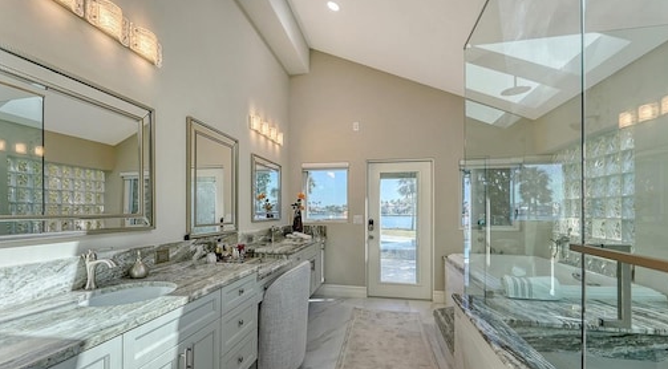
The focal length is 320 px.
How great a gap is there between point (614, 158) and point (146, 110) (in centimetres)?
297

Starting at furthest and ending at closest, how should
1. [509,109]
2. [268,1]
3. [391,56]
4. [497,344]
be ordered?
1. [391,56]
2. [268,1]
3. [509,109]
4. [497,344]

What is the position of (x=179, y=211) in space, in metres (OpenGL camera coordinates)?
(-1.14, -0.20, -2.24)

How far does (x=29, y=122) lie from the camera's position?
4.18 feet

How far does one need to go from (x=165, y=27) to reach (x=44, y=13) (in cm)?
87

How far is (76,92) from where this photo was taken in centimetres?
149

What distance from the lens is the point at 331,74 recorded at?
488 cm

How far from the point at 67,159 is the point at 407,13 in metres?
3.03

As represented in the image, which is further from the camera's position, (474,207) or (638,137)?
(474,207)

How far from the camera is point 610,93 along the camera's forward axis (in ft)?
7.27

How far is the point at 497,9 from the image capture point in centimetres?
230

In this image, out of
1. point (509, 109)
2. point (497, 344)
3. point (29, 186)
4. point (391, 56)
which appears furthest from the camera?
point (391, 56)

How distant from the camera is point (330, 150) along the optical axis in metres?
4.79

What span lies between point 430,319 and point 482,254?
162 cm

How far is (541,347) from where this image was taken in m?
1.46

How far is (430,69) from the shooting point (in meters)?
4.11

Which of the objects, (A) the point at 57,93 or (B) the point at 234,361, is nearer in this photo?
(A) the point at 57,93

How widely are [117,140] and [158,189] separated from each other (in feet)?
1.36

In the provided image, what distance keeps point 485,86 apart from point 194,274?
2619 mm

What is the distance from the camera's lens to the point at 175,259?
211 cm

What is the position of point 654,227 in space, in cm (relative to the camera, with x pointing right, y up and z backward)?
(190, -27, -201)

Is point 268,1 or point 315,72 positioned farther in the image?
point 315,72

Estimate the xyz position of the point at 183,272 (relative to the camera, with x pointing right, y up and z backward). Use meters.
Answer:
(-0.93, -0.55, -1.86)
